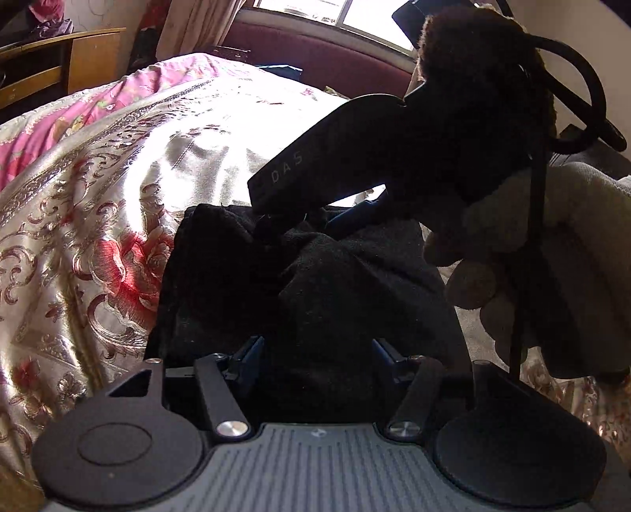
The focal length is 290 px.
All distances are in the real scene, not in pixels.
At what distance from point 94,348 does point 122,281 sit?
5.9cm

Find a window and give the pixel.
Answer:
(355, 15)

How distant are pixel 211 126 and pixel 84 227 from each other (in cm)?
28.7

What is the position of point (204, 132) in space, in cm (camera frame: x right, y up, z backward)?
(-17.0, 21.5, -39.2)

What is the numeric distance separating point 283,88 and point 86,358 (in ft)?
3.16

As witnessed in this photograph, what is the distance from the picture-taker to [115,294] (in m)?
0.19

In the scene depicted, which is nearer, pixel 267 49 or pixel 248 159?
pixel 248 159

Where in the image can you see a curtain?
(196,23)

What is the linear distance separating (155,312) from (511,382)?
0.727 feet

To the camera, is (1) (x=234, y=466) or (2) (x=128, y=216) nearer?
(1) (x=234, y=466)

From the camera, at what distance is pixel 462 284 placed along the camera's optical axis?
115 mm

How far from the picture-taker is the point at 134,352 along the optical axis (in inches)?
6.75

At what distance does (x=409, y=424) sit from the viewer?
61 millimetres

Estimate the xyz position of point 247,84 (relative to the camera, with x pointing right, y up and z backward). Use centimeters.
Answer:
(-19.9, 55.2, -71.7)

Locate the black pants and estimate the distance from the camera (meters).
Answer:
[315,284], 0.170 meters

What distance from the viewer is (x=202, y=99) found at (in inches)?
20.19

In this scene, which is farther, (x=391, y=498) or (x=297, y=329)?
(x=297, y=329)

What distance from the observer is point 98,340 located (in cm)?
16.0

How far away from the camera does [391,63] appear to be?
180.4 centimetres

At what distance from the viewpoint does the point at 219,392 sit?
0.245 feet
